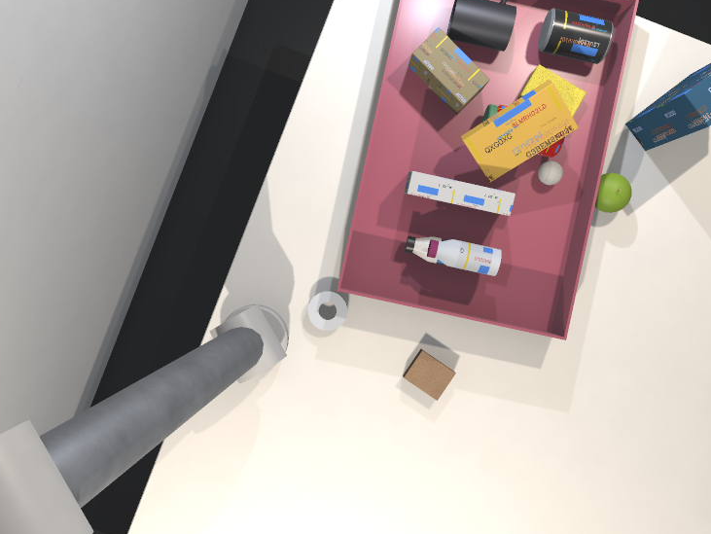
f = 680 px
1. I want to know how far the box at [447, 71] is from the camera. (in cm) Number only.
114.8
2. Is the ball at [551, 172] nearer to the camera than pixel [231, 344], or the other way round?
pixel [231, 344]
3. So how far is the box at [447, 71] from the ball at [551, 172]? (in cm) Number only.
25.2
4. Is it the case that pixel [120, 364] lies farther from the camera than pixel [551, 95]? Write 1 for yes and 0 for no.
1
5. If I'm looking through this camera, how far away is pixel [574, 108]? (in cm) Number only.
119.8
